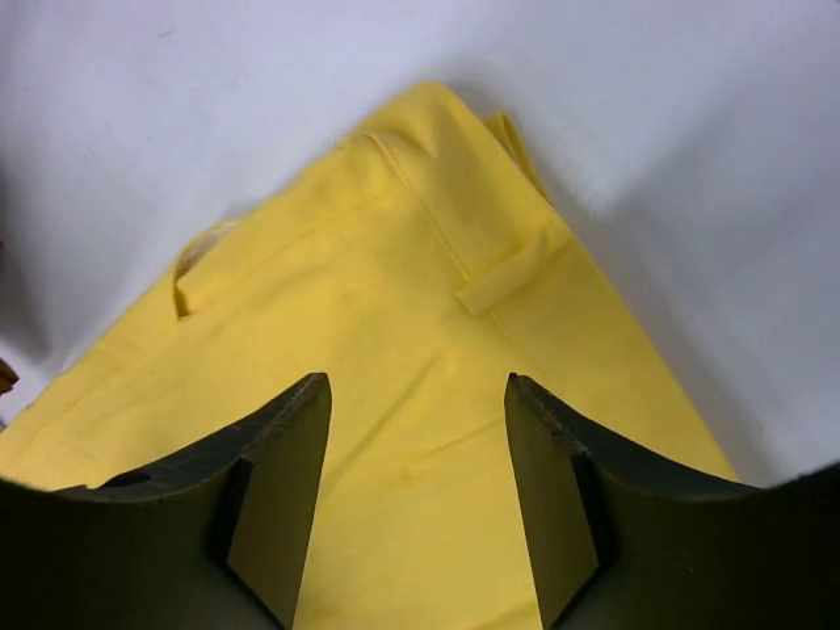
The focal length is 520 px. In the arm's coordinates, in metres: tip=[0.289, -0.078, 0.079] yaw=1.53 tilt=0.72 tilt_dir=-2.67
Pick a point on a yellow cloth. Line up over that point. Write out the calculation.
Yellow cloth: at (415, 272)
Going straight down, the gripper lands at: (490, 322)
Gap right in the picture ≈ -0.032 m
Gap up in the picture ≈ 0.021 m
Picture right, in the arm's axes = (cos(yaw), sin(yaw)) = (cos(1.53), sin(1.53)) = (0.041, 0.999)
Picture up, in the arm's axes = (-sin(yaw), cos(yaw)) = (-0.999, 0.041)
Move = gap right × picture right + gap up × picture up = -0.032 × (0.041, 0.999) + 0.021 × (-0.999, 0.041) = (-0.022, -0.031) m
New position = tip + move = (0.289, -0.078) + (-0.022, -0.031) = (0.267, -0.109) m
Distance to move = √((-0.022)² + (-0.031)²) = 0.038 m
Lined up already (within 0.02 m)? 0.038 ≥ 0.02, so no
